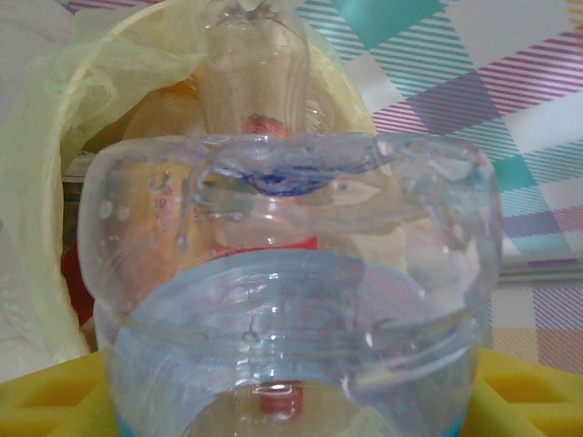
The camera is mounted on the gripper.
Identify whichever of the spot at (499, 327) and the spot at (42, 225) lies farther from the camera.
The spot at (499, 327).
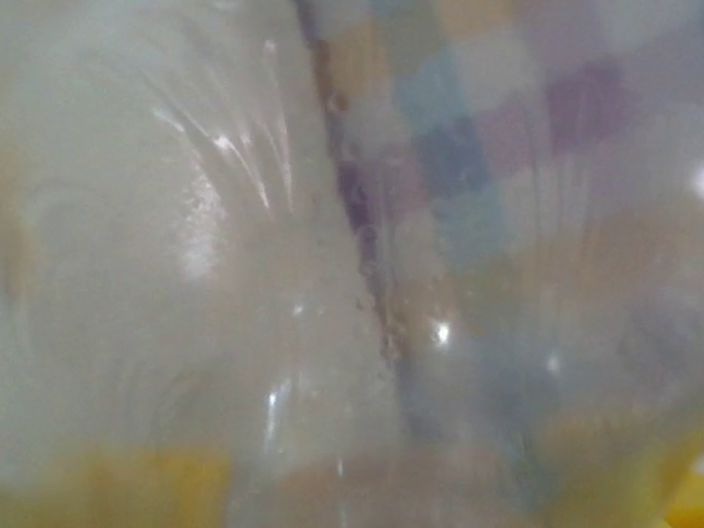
Identify whichever of the spot at (145, 275) and the spot at (455, 221) lies farther from the camera.
The spot at (455, 221).
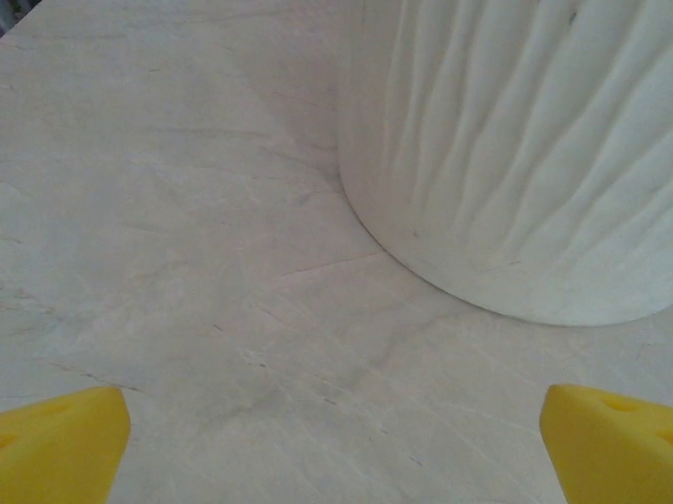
Identify whichever of the spot at (124, 145) and the spot at (26, 257) lies farther from the camera.
The spot at (124, 145).
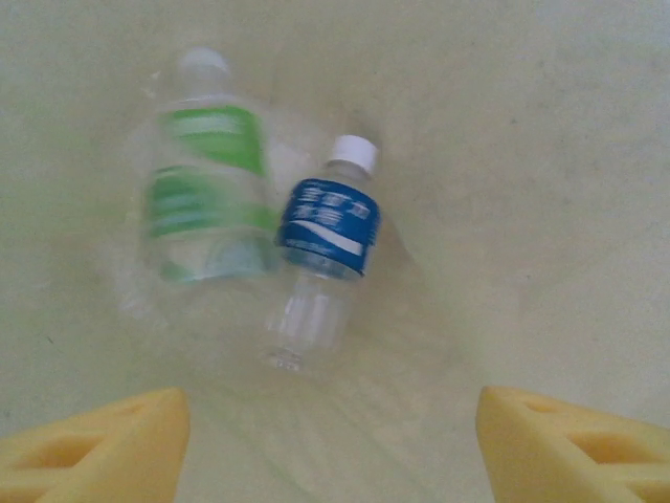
Identify whichever of the spot at (274, 419) and the spot at (511, 416) lies farther from the camera.
The spot at (274, 419).
